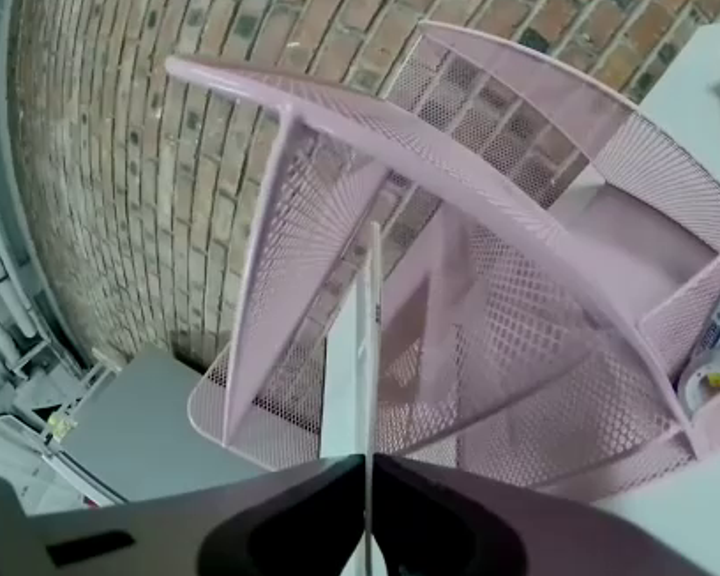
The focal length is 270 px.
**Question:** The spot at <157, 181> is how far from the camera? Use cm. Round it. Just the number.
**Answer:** 53

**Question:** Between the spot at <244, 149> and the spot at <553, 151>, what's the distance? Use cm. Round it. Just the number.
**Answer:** 52

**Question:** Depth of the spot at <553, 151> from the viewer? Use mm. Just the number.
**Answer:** 336

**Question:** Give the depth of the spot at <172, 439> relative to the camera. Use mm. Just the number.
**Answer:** 640

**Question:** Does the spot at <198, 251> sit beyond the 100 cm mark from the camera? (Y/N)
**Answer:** N.

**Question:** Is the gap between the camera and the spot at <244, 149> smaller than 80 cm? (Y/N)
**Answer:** Y.

